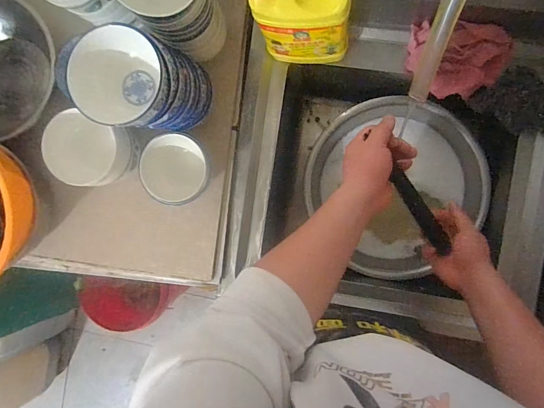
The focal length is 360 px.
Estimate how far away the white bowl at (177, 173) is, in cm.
64.5
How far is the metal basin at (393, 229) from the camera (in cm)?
81.9
